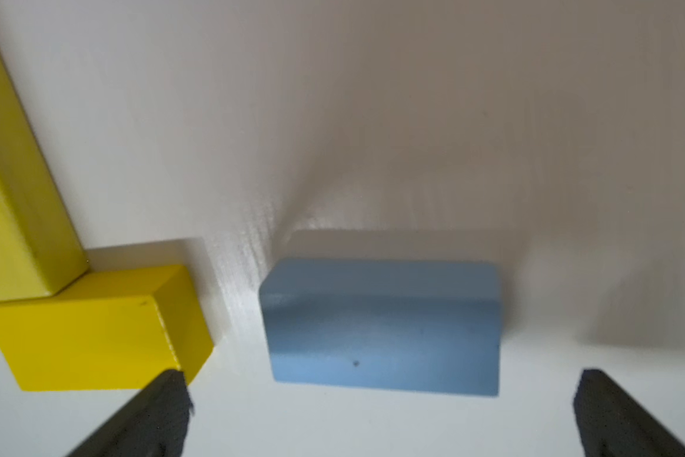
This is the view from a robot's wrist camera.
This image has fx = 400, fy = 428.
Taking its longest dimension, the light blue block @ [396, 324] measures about 6cm.
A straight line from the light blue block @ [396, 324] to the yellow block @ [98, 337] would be 9cm long.
